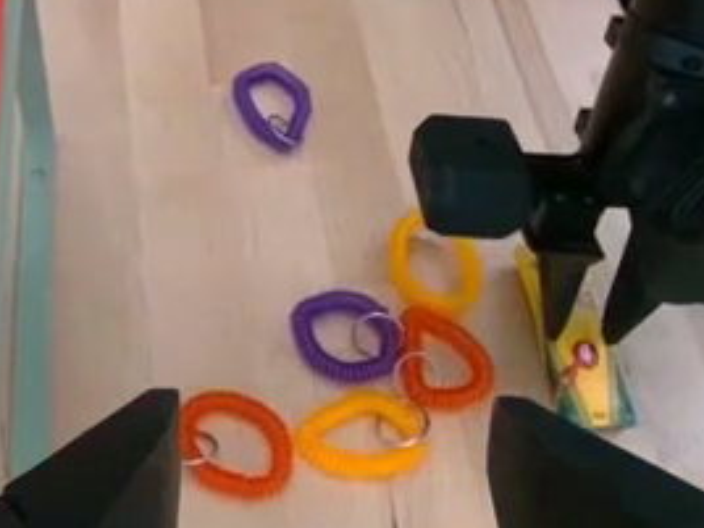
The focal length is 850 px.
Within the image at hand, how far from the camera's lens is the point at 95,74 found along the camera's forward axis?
1.565 feet

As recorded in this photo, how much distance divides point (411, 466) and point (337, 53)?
10.25 inches

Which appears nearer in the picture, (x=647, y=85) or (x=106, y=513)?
(x=106, y=513)

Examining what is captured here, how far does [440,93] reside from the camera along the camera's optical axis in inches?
21.09

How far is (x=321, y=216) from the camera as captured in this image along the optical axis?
0.47m

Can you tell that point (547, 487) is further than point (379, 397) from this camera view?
No

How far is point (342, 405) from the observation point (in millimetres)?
407

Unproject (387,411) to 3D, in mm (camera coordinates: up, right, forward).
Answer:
(-70, 16, 410)

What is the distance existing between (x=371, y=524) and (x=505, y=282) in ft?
0.52

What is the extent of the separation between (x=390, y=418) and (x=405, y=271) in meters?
0.08

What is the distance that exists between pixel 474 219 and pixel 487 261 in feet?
0.43

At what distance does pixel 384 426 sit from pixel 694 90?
19.7 centimetres

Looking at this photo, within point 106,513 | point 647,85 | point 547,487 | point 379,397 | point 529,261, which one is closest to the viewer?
point 106,513

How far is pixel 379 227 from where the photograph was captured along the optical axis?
0.47 m

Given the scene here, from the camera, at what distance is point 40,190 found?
1.422 ft

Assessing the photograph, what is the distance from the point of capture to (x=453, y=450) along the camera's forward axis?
1.366 feet

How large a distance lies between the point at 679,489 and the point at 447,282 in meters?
0.38

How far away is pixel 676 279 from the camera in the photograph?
0.34 m

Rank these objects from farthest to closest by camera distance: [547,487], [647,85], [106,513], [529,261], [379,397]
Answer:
1. [529,261]
2. [379,397]
3. [647,85]
4. [547,487]
5. [106,513]

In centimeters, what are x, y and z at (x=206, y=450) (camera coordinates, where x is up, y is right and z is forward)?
(-8.5, -6.7, 38.2)

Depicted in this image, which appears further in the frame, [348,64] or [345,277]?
[348,64]

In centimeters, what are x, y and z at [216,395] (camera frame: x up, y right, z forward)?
(-6.2, -6.4, 39.4)

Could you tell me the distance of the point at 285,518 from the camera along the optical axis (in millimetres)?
378
